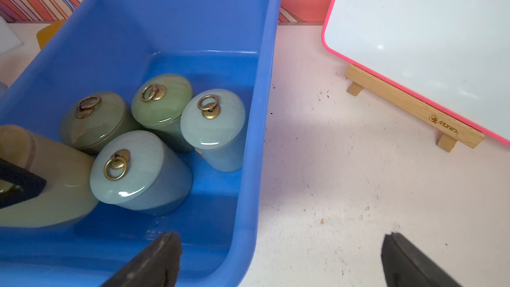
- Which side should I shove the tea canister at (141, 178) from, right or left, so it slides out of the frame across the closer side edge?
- Right
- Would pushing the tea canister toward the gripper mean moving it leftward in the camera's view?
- No
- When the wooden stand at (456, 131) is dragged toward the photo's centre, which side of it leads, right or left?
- Left
